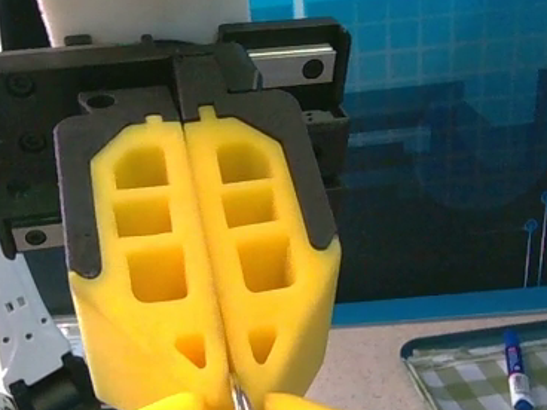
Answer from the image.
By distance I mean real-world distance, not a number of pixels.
straight-line distance the spot at column 241, row 254 to the spot at column 275, row 391: 2.6 centimeters.
the spot at column 275, row 391 observed depth: 9.7 centimeters.
camera depth of the spot at column 421, row 28: 70.3 centimeters.
closer: the spot at column 24, row 24 or the spot at column 43, row 100: The spot at column 43, row 100.
depth of the spot at column 241, row 254: 11.1 centimeters.
depth to the spot at column 473, row 355: 68.6 centimeters.
the spot at column 309, row 349 z-depth: 10.7 centimeters.
